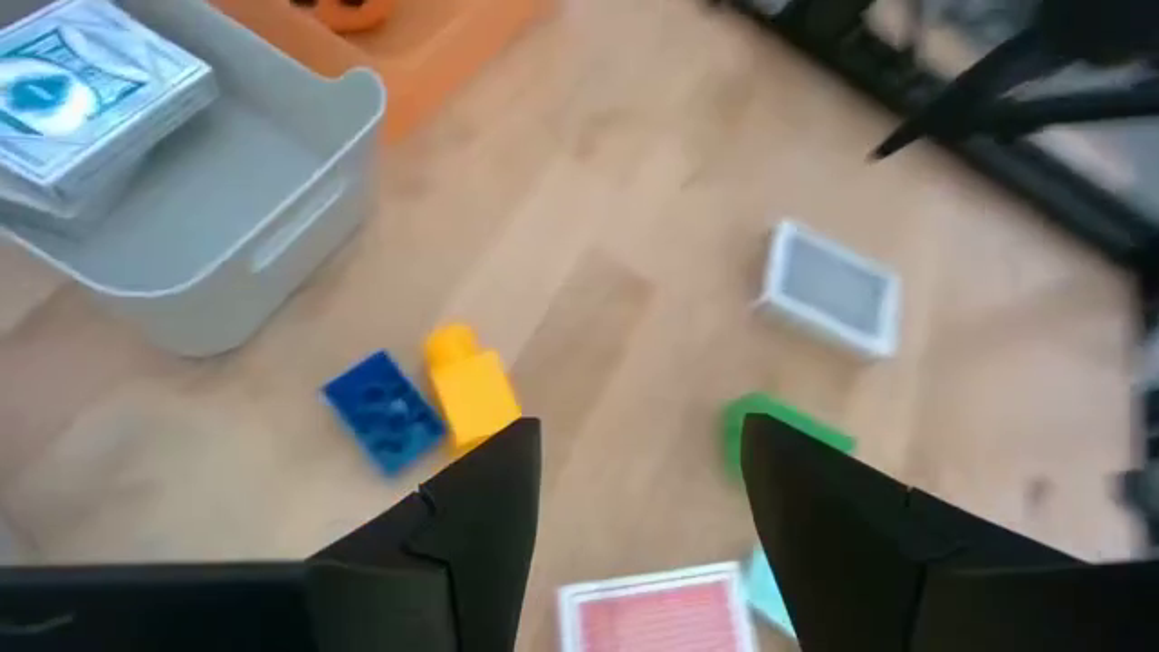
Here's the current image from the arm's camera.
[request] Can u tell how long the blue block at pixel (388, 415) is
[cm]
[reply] It's 4.8 cm long.
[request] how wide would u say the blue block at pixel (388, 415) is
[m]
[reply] Something like 0.032 m.
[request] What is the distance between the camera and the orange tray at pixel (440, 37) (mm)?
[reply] 293 mm.
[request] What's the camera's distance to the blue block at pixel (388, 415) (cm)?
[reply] The blue block at pixel (388, 415) sits about 25.6 cm away.
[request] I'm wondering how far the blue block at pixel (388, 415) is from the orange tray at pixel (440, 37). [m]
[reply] Somewhere around 0.189 m.
